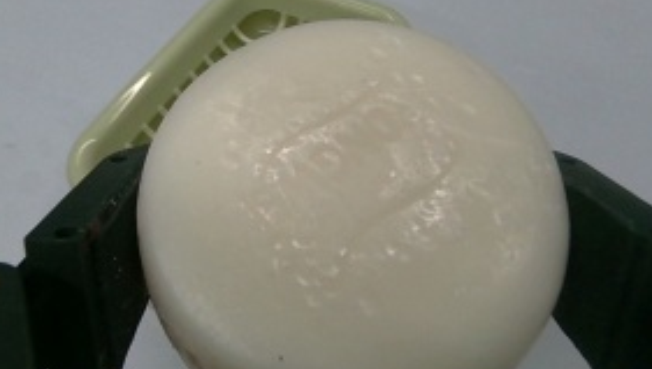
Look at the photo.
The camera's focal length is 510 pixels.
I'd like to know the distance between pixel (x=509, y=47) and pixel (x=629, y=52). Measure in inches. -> 1.9
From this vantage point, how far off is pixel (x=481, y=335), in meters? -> 0.063
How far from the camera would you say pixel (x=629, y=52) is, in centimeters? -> 21.7
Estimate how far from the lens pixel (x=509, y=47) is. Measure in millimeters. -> 222
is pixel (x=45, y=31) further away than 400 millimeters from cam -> No.
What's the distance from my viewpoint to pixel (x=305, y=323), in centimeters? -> 6.1
